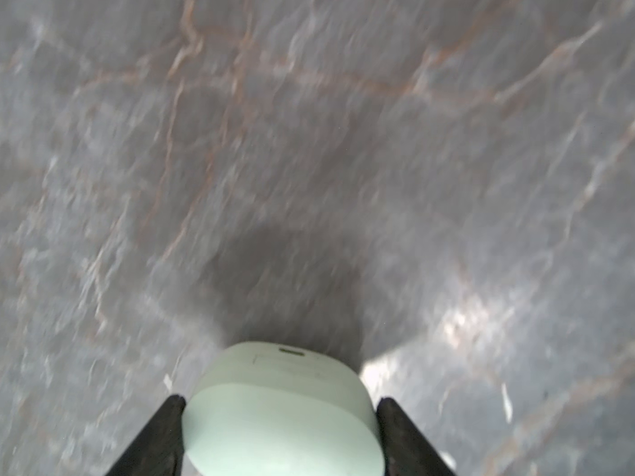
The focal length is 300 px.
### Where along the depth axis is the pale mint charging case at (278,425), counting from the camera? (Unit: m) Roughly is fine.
Somewhere near 0.08 meters.

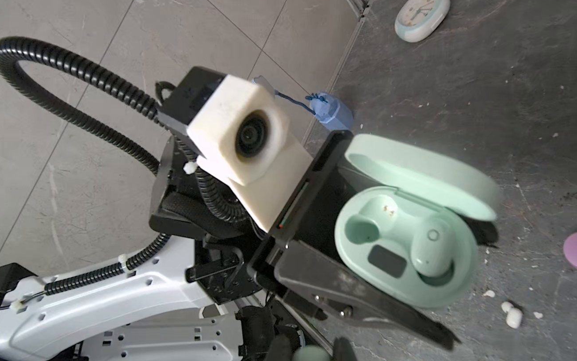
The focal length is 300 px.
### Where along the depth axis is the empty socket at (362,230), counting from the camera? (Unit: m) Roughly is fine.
Somewhere near 0.13 meters.

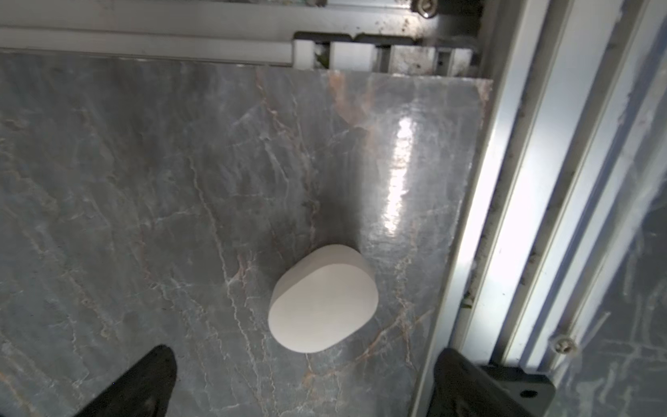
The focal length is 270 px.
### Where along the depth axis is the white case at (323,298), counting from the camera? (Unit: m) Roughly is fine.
Somewhere near 0.13 meters.

